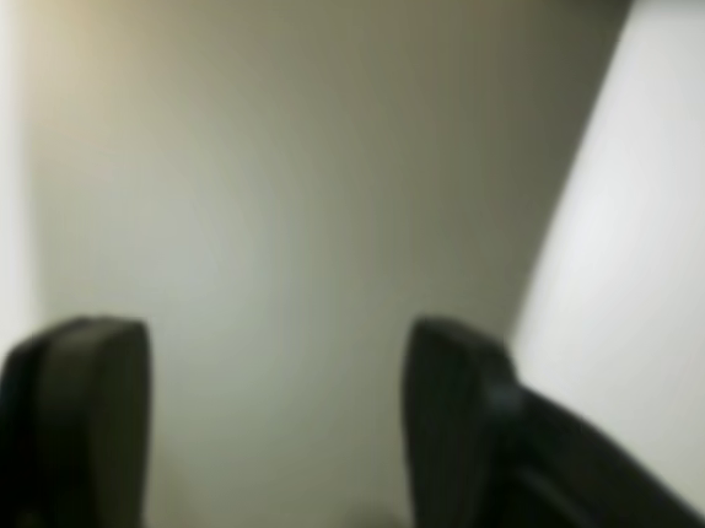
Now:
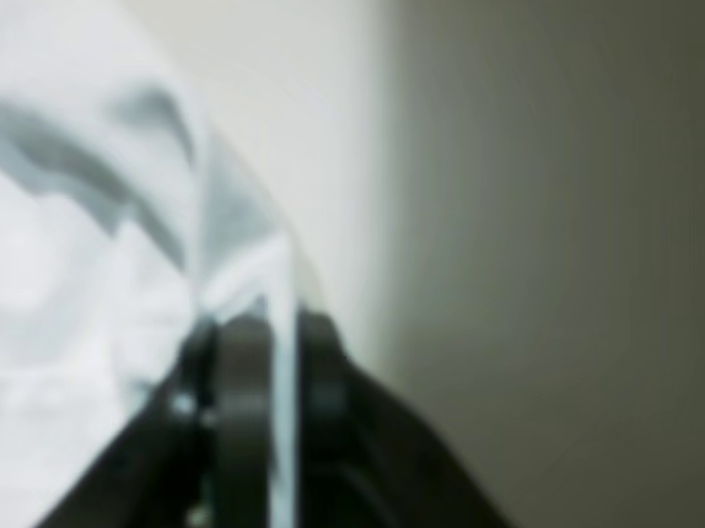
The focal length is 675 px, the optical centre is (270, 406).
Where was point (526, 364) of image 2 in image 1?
[150, 441]
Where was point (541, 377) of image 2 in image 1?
[157, 446]
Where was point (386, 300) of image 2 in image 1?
hidden
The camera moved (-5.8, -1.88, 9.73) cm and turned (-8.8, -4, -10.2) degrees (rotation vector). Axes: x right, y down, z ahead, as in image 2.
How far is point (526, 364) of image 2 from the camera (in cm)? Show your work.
In image 1: (150, 441)
Lens distortion: small
Corrected for the turn = (150, 441) rotated by (8.8, 4, 10.2) degrees = (202, 320)
Disparity in x = 202 - 526 = -324 px
Pixels from centre = 202 - 270 = -68 px
Depth = (focal length * move right - pixels from centre * move ahead) / disparity = (675 * (-5.8) - (-68) * 9.73) / (-324) = (-3915 - (-661.64)) / (-324) = -3253.36 / (-324) = 10.0 cm
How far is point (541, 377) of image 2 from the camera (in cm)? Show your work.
In image 1: (157, 446)
Lens distortion: small
Corrected for the turn = (157, 446) rotated by (8.8, 4, 10.2) degrees = (208, 326)
Disparity in x = 208 - 541 = -333 px
Pixels from centre = 208 - 270 = -62 px
Depth = (focal length * move right - pixels from centre * move ahead) / disparity = (675 * (-5.8) - (-62) * 9.73) / (-333) = (-3915 - (-603.26)) / (-333) = -3311.74 / (-333) = 9.9 cm
